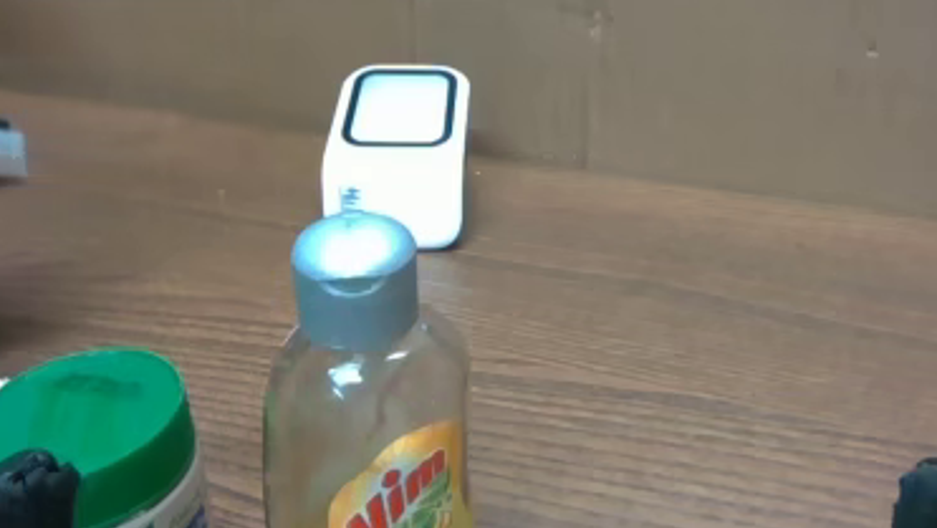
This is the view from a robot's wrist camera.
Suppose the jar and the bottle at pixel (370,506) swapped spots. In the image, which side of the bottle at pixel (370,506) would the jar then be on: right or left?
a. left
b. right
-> b
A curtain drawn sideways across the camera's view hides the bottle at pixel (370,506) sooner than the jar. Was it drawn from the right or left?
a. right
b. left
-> a
